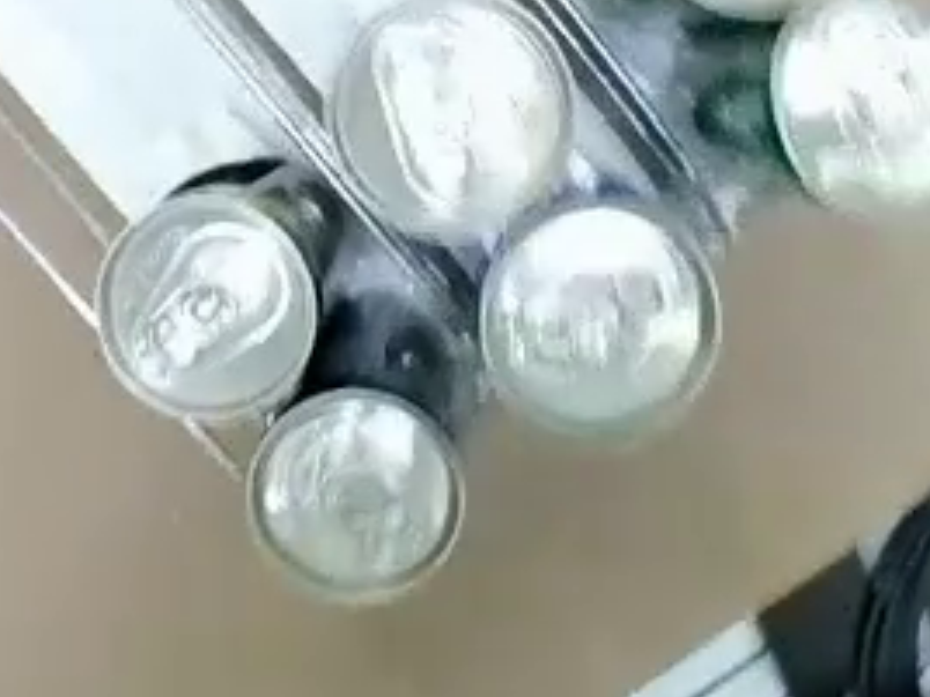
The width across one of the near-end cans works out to 4.8 centimetres.
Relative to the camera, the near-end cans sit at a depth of 24.9 centimetres.
